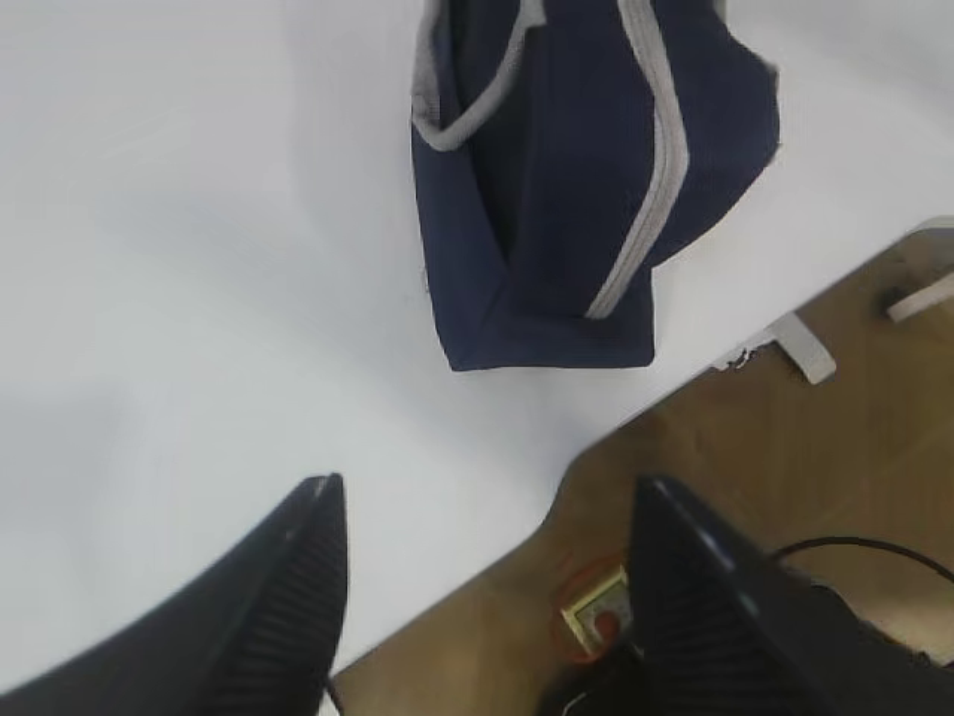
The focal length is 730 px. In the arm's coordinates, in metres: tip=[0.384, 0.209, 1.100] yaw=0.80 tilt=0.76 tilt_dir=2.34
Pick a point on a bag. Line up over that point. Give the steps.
Bag: at (588, 134)
Going straight down, the gripper lands at: (464, 604)
Offset right in the picture ≈ 0.046 m
Offset up in the picture ≈ 0.173 m
Picture right, in the arm's axes = (cos(yaw), sin(yaw)) = (cos(0.80), sin(0.80)) = (0.697, 0.717)
Picture up, in the arm's axes = (-sin(yaw), cos(yaw)) = (-0.717, 0.697)
Move = offset right * picture right + offset up * picture up = 0.046 * (0.697, 0.717) + 0.173 * (-0.717, 0.697) = (-0.092, 0.154) m
Target = tip + move = (0.384, 0.209) + (-0.092, 0.154) = (0.292, 0.363) m
Length of the move = sqrt((-0.092)^2 + 0.154^2) = 0.179 m
Lined up already (within 0.02 m)? 0.179 >= 0.02, so no
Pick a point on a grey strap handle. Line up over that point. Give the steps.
Grey strap handle: at (449, 137)
Going straight down, the gripper lands at: (464, 604)
Offset right in the picture ≈ -0.012 m
Offset up in the picture ≈ 0.221 m
Picture right, in the arm's axes = (cos(yaw), sin(yaw)) = (cos(0.80), sin(0.80)) = (0.697, 0.717)
Picture up, in the arm's axes = (-sin(yaw), cos(yaw)) = (-0.717, 0.697)
Move = offset right * picture right + offset up * picture up = -0.012 * (0.697, 0.717) + 0.221 * (-0.717, 0.697) = (-0.167, 0.145) m
Target = tip + move = (0.384, 0.209) + (-0.167, 0.145) = (0.217, 0.354) m
Length of the move = sqrt((-0.167)^2 + 0.145^2) = 0.221 m
Lined up already (within 0.02 m)? 0.221 >= 0.02, so no
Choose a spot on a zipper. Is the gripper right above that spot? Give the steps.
Zipper: at (671, 145)
Going straight down, the gripper lands at: (464, 604)
Offset right in the picture ≈ 0.081 m
Offset up in the picture ≈ 0.172 m
Picture right, in the arm's axes = (cos(yaw), sin(yaw)) = (cos(0.80), sin(0.80)) = (0.697, 0.717)
Picture up, in the arm's axes = (-sin(yaw), cos(yaw)) = (-0.717, 0.697)
Move = offset right * picture right + offset up * picture up = 0.081 * (0.697, 0.717) + 0.172 * (-0.717, 0.697) = (-0.067, 0.178) m
Target = tip + move = (0.384, 0.209) + (-0.067, 0.178) = (0.317, 0.387) m
Length of the move = sqrt((-0.067)^2 + 0.178^2) = 0.190 m
Lined up (within 0.02 m)? 0.190 >= 0.02, so no
